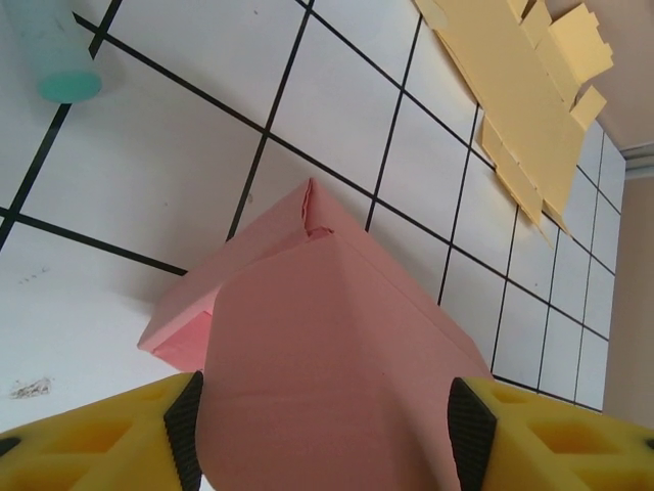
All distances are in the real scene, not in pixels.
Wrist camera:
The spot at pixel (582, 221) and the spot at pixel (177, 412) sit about 60.3 centimeters from each other.
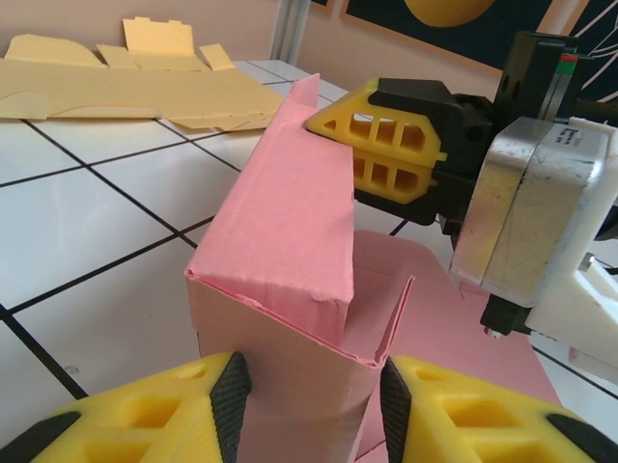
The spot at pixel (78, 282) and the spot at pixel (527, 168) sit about 20.4 centimeters from each other.
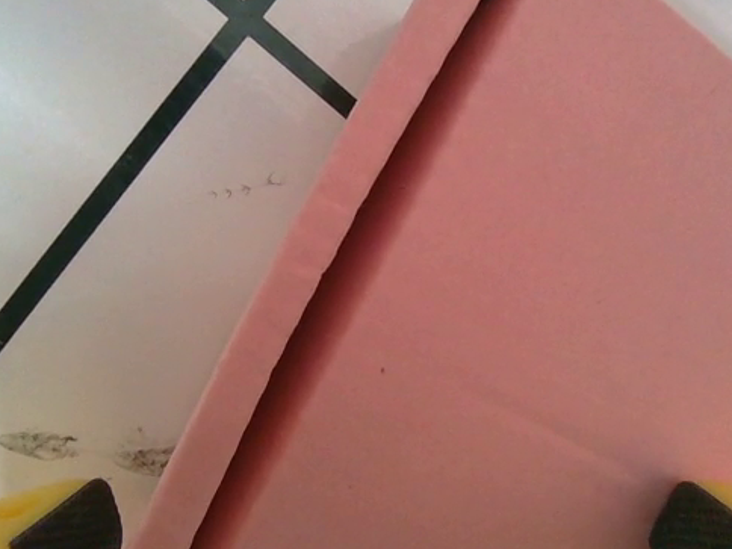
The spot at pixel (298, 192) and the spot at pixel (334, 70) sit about 2.3 centimeters from each other.
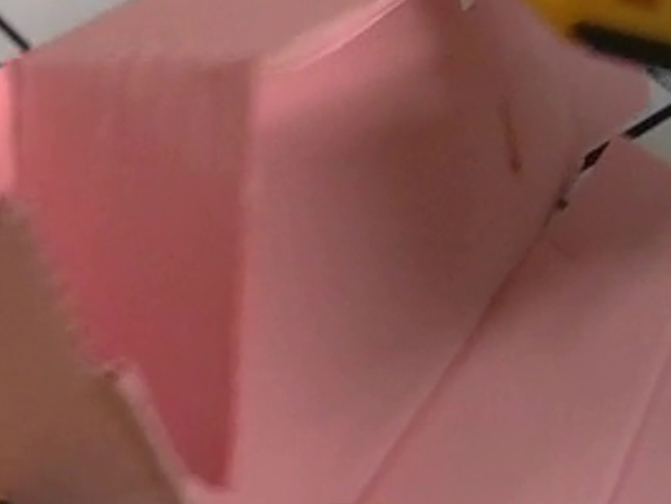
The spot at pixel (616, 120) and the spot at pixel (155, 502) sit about 26.3 centimeters from each other.
